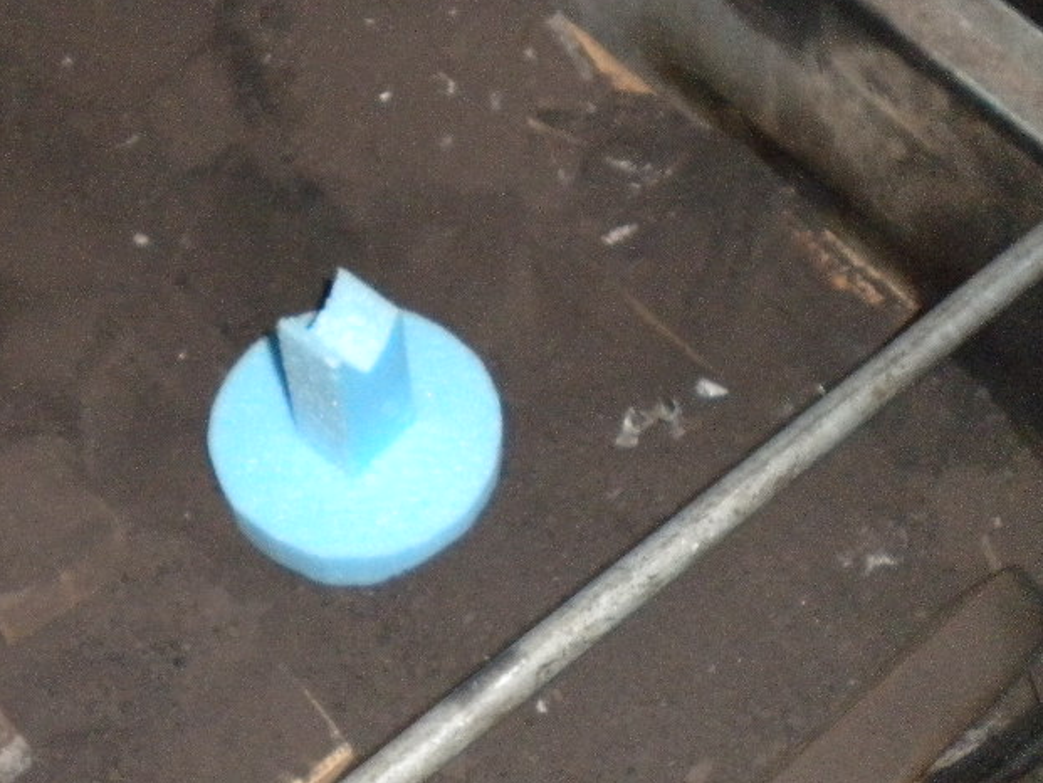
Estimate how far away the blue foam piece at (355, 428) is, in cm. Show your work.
Endpoints: (253, 543), (458, 338)
Real size ≈ 14.6 cm
Apparent size = √((458 − 253)² + (543 − 338)²) = 290 px
Focal length ≈ 1740 px
Distance from the camera = focal length × real size / apparent size = 1740 × 14.6 / 290 = 87.6 cm
